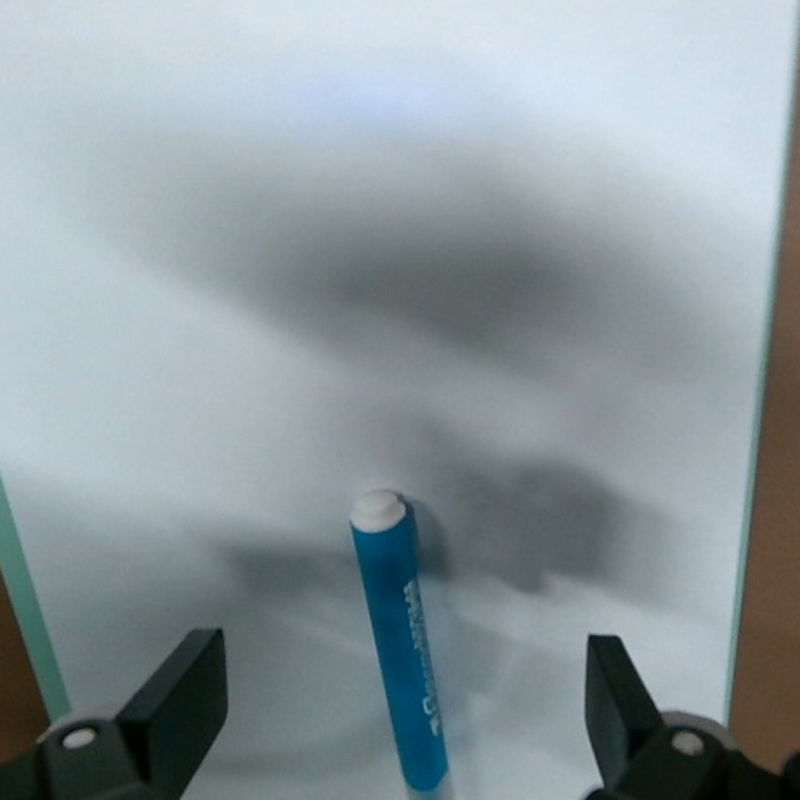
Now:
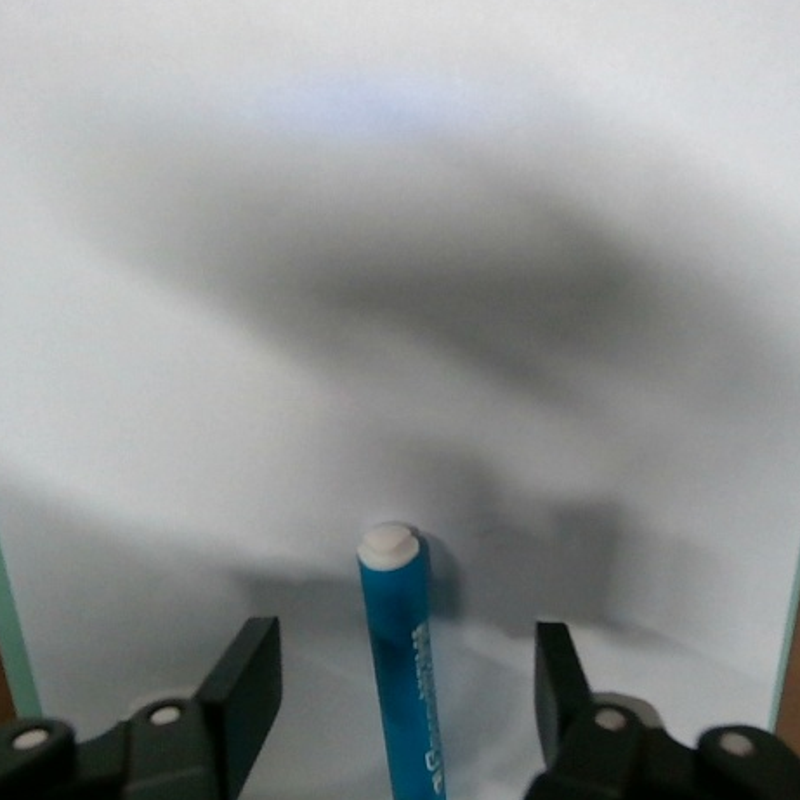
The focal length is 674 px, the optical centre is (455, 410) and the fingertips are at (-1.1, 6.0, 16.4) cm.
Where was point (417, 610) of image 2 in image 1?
[407, 567]
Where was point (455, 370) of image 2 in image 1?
[430, 349]
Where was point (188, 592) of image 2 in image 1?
[193, 568]
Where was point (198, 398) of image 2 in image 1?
[197, 386]
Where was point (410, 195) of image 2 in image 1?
[380, 191]
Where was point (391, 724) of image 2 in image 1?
[387, 672]
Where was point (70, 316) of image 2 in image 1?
[75, 317]
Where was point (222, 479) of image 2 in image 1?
[222, 460]
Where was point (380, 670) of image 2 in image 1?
[377, 624]
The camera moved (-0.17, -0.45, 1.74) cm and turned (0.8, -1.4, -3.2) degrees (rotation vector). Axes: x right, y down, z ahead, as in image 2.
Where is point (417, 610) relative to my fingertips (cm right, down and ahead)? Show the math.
Same point in image 1: (407, 567)
Lens distortion: small
Without the rotation = (407, 567) rotated by (-0.8, 1.4, 3.2) degrees = (414, 574)
Shift in y = 574 - 610 = -36 px
Pixels from centre = 574 - 410 = 164 px
Depth = (focal length · move down - pixels from centre · move ahead) / shift = (674 · (-0.45) - 164 · 1.74) / (-36) = (-303.3 - 285.36) / (-36) = -588.66 / (-36) = 16.4 cm
Right of the camera = (x - centre x) · depth / focal length = (417 - 455) · 16.4 / 674 = -0.9 cm
Down from the camera = (y - centre y) · depth / focal length = (610 - 410) · 16.4 / 674 = 4.9 cm
From the fingertips = (right, down, depth) - fingertips = (-0.9, 4.9, 16.4) - (-1.1, 6.0, 16.4) = (0.2, -1.1, 0.0) cm
Would closing now pinch that exact spot? maybe
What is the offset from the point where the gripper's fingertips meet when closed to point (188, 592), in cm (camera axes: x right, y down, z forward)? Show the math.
Same point in image 1: (193, 568)
Lens distortion: small
Without the rotation = (193, 568) rotated by (-0.8, 1.4, 3.2) degrees = (202, 562)
Shift in y = 562 - 592 = -30 px
Pixels from centre = 562 - 410 = 152 px
Depth = (focal length · move down - pixels from centre · move ahead) / shift = (674 · (-0.45) - 152 · 1.74) / (-30) = (-303.3 - 264.48) / (-30) = -567.78 / (-30) = 18.9 cm
Right of the camera = (x - centre x) · depth / focal length = (188 - 455) · 18.9 / 674 = -7.5 cm
Down from the camera = (y - centre y) · depth / focal length = (592 - 410) · 18.9 / 674 = 5.1 cm
From the fingertips = (right, down, depth) - fingertips = (-7.5, 5.1, 18.9) - (-1.1, 6.0, 16.4) = (-6.4, -0.9, 2.5) cm
Would closing now pinch that exact spot? no
